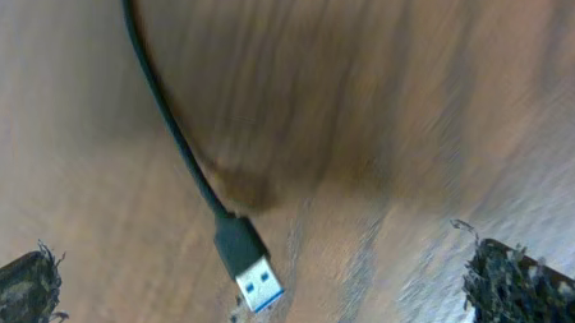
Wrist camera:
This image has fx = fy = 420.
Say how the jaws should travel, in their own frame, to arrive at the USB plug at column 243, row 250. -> 0.1 in left, 1.1 in down and 1.8 in forward
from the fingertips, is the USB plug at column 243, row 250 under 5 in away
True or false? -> True
